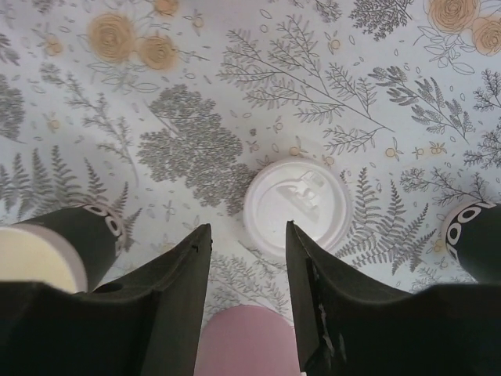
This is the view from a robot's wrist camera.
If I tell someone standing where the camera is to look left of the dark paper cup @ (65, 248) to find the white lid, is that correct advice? no
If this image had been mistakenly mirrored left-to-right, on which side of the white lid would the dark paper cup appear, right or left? right
